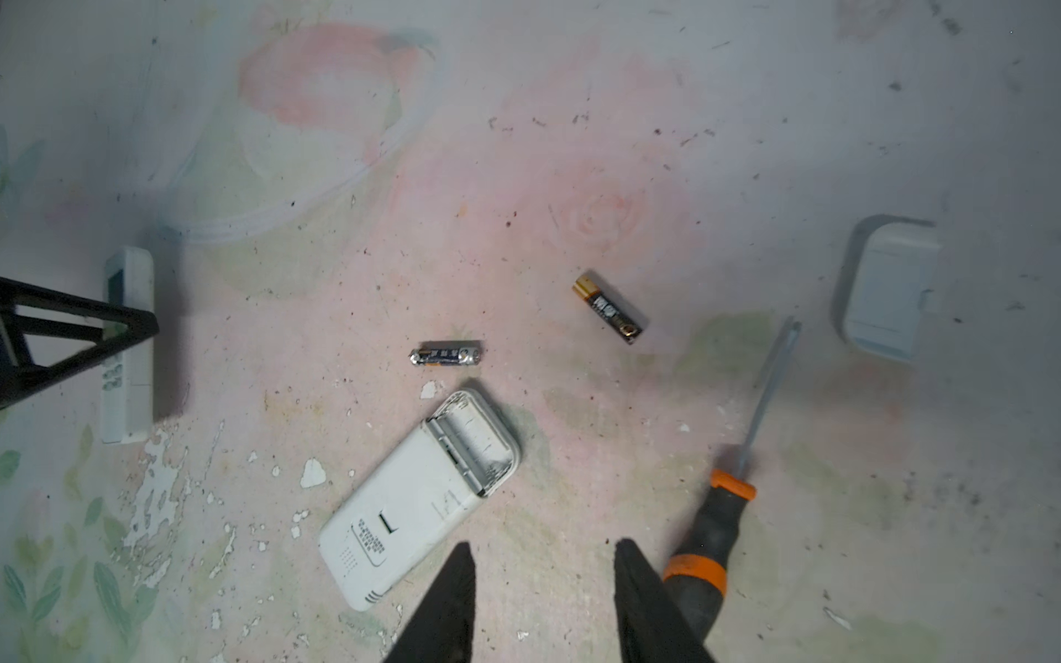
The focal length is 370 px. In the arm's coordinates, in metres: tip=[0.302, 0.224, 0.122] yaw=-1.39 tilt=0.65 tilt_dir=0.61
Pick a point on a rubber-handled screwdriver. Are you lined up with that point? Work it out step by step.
Rubber-handled screwdriver: pixel (709, 533)
Where the gripper would land if lowered straight down: (598, 472)
Gap right in the image ≈ 0.051 m
Gap up in the image ≈ -0.020 m
Image right, in the arm's axes = (cos(yaw), sin(yaw)) = (cos(-1.39), sin(-1.39)) = (0.180, -0.984)
Image up, in the arm's axes = (-sin(yaw), cos(yaw)) = (0.984, 0.180)
Move = gap right × image right + gap up × image up = 0.051 × (0.180, -0.984) + (-0.020) × (0.984, 0.180) = (-0.011, -0.054) m
Target = tip + move = (0.302, 0.224) + (-0.011, -0.054) = (0.291, 0.170) m
Length of the move = √((-0.011)² + (-0.054)²) = 0.055 m
Lined up (within 0.02 m)? 0.055 ≥ 0.02, so no
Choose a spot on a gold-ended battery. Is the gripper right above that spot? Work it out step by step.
Gold-ended battery: pixel (608, 307)
Where the gripper would land if lowered straight down: (598, 472)
Gap right in the image ≈ 0.010 m
Gap up in the image ≈ 0.081 m
Image right, in the arm's axes = (cos(yaw), sin(yaw)) = (cos(-1.39), sin(-1.39)) = (0.180, -0.984)
Image up, in the arm's axes = (-sin(yaw), cos(yaw)) = (0.984, 0.180)
Move = gap right × image right + gap up × image up = 0.010 × (0.180, -0.984) + 0.081 × (0.984, 0.180) = (0.082, 0.005) m
Target = tip + move = (0.302, 0.224) + (0.082, 0.005) = (0.384, 0.229) m
Length of the move = √(0.082² + 0.005²) = 0.082 m
Lined up (within 0.02 m)? 0.082 ≥ 0.02, so no
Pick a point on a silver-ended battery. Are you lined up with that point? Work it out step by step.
Silver-ended battery: pixel (446, 355)
Where the gripper would land if lowered straight down: (598, 472)
Gap right in the image ≈ -0.085 m
Gap up in the image ≈ 0.060 m
Image right, in the arm's axes = (cos(yaw), sin(yaw)) = (cos(-1.39), sin(-1.39)) = (0.180, -0.984)
Image up, in the arm's axes = (-sin(yaw), cos(yaw)) = (0.984, 0.180)
Move = gap right × image right + gap up × image up = -0.085 × (0.180, -0.984) + 0.060 × (0.984, 0.180) = (0.044, 0.094) m
Target = tip + move = (0.302, 0.224) + (0.044, 0.094) = (0.346, 0.318) m
Length of the move = √(0.044² + 0.094²) = 0.104 m
Lined up (within 0.02 m)? 0.104 ≥ 0.02, so no
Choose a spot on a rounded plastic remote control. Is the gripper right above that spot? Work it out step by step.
Rounded plastic remote control: pixel (413, 499)
Where the gripper would land if lowered straight down: (598, 472)
Gap right in the image ≈ -0.100 m
Gap up in the image ≈ -0.015 m
Image right, in the arm's axes = (cos(yaw), sin(yaw)) = (cos(-1.39), sin(-1.39)) = (0.180, -0.984)
Image up, in the arm's axes = (-sin(yaw), cos(yaw)) = (0.984, 0.180)
Move = gap right × image right + gap up × image up = -0.100 × (0.180, -0.984) + (-0.015) × (0.984, 0.180) = (-0.033, 0.096) m
Target = tip + move = (0.302, 0.224) + (-0.033, 0.096) = (0.269, 0.320) m
Length of the move = √((-0.033)² + 0.096²) = 0.102 m
Lined up (within 0.02 m)? 0.102 ≥ 0.02, so no
